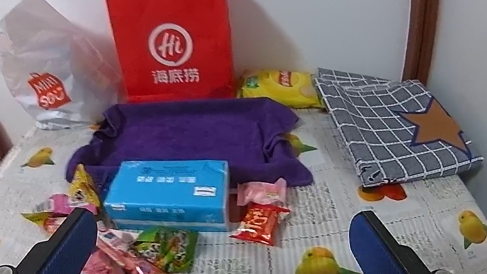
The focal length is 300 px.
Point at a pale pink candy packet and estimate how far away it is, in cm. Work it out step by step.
Position in the image: (259, 193)
Opposite edges: (237, 192), (286, 192)
Size in pixels = 286 - 237 = 49 px
True size ≈ 6.9 cm
Distance = focal length × true size / size in pixels = 300 × 6.9 / 49 = 42.2 cm
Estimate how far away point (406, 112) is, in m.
0.537
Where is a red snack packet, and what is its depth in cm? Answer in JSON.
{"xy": [256, 228], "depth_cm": 35.1}
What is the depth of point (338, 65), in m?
0.687
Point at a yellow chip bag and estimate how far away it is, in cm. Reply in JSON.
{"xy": [289, 88], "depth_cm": 61.8}
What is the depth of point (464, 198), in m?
0.352
